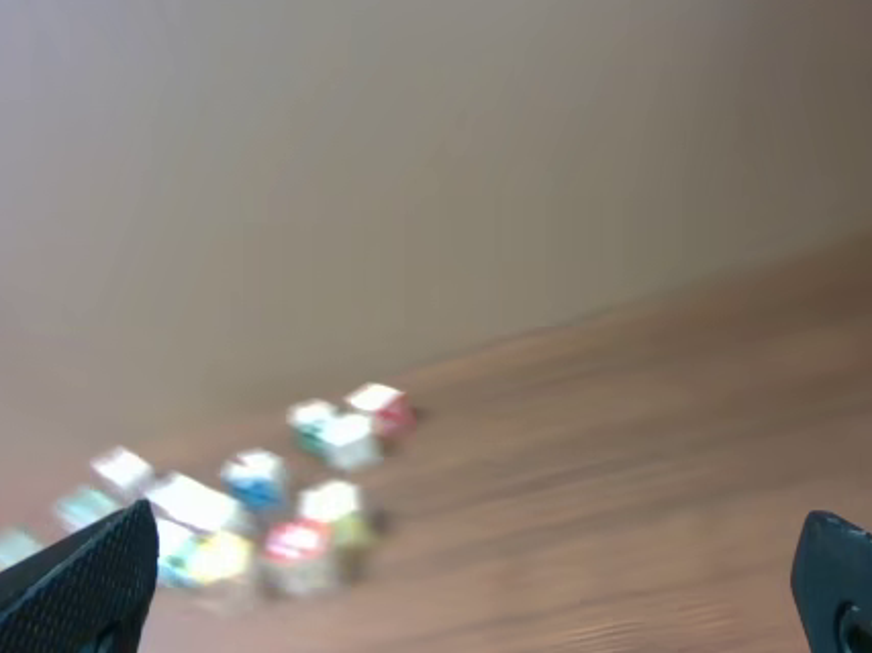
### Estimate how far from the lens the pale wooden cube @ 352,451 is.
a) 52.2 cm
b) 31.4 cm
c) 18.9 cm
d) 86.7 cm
a)

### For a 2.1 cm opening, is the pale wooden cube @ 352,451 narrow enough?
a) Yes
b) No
b)

